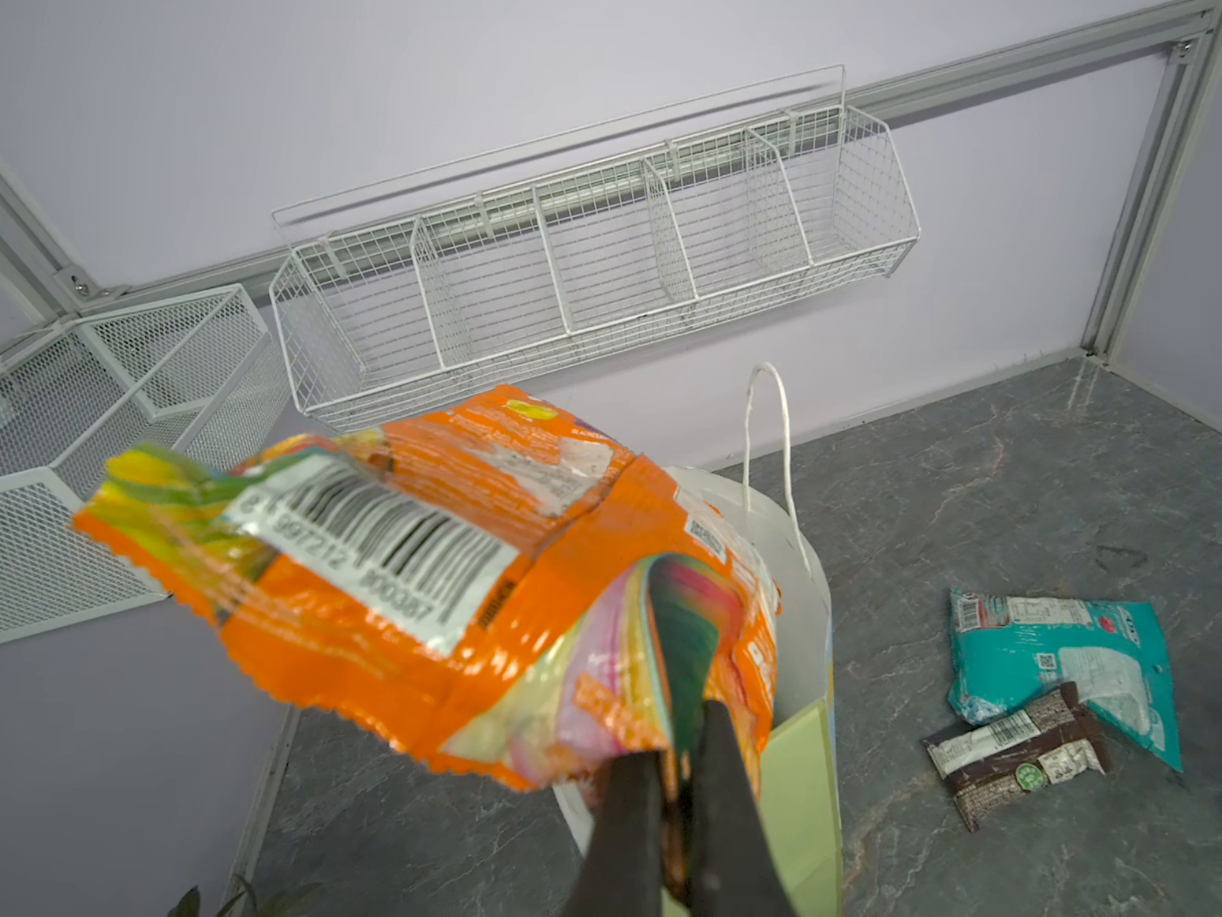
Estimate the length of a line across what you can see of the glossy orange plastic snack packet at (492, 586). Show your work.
Real span ≈ 9.9 cm
Edges: (235, 470), (771, 713)
Span in the image = sqrt((771 - 235)^2 + (713 - 470)^2) = 589 px
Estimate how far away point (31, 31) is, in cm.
39.6
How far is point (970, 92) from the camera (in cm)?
57.1
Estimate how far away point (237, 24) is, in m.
0.42
